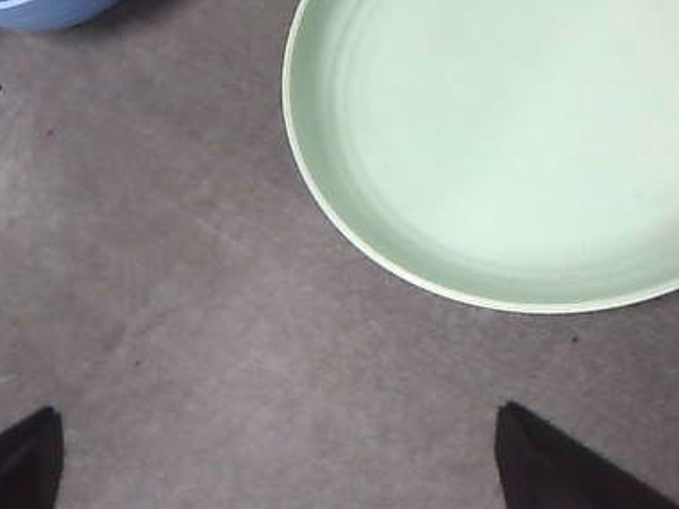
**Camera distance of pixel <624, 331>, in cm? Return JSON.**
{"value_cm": 29.3}

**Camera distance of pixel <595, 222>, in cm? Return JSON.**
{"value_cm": 30.6}

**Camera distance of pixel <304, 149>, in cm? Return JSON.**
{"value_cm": 32.4}

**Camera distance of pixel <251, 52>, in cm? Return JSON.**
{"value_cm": 36.4}

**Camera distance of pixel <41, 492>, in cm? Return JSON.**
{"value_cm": 11.0}

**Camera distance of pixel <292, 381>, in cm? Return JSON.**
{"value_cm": 31.7}

